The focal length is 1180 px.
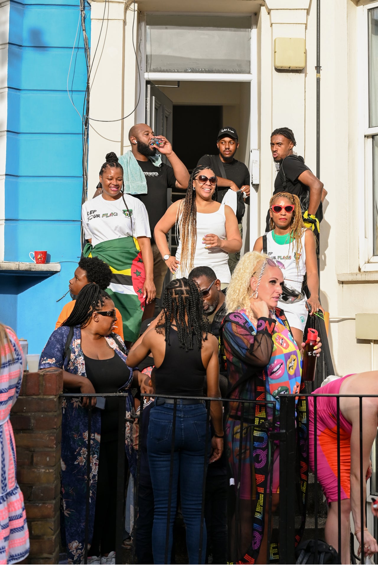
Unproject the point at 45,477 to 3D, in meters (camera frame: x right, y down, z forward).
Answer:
(-0.76, 1.03, 6.28)

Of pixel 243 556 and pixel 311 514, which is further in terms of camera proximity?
pixel 311 514

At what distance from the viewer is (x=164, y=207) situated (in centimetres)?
1152

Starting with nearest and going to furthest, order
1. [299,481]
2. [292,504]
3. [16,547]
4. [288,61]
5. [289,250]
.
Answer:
[16,547], [292,504], [299,481], [289,250], [288,61]

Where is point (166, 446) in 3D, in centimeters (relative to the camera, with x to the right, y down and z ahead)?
(-13, 93, 672)

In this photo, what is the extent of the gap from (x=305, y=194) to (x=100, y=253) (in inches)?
82.9

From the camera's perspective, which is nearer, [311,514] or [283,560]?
[283,560]

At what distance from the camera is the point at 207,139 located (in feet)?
82.6

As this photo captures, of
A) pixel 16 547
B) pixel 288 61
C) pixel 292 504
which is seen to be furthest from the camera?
pixel 288 61

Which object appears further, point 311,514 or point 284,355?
point 311,514

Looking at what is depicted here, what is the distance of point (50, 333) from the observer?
42.4 ft

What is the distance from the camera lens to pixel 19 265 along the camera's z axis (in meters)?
12.3

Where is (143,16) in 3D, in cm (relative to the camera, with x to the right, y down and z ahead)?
(-53, -311, 1372)

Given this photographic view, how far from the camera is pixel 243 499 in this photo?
7035 millimetres

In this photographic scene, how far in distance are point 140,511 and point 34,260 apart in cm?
566

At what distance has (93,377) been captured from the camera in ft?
25.5

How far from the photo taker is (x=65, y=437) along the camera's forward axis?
7539 mm

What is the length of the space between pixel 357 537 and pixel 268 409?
912 millimetres

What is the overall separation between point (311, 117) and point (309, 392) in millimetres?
4368

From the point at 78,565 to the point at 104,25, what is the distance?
25.8ft

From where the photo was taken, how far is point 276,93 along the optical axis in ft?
42.8

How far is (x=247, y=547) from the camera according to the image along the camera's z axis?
23.2 ft

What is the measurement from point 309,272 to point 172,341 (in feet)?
11.1
